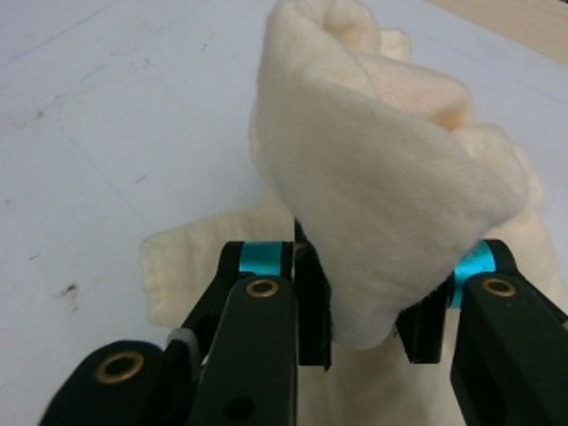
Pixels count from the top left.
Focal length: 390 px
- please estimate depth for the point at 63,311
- About 6.4 in
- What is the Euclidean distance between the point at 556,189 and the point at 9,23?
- About 13.7 in
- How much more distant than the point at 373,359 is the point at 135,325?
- About 1.1 in
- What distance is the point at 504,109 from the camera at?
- About 7.1 in
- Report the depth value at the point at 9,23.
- About 11.0 in
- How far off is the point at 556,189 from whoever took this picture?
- About 6.1 in
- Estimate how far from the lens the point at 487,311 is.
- About 2.5 in
